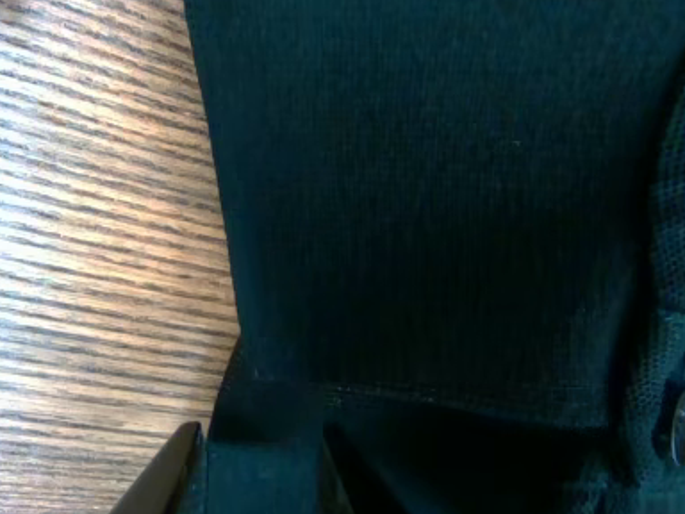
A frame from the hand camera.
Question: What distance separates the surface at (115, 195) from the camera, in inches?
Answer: Roughly 3 in.

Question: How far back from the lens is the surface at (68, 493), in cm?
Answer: I'd say 10 cm.

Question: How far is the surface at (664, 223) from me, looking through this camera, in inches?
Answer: Depth: 3 in.

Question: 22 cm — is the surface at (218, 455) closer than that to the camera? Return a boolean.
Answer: true

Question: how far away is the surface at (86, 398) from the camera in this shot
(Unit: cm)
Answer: Somewhere near 10 cm.

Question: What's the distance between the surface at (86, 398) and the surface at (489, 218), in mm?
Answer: Best guess: 74 mm.

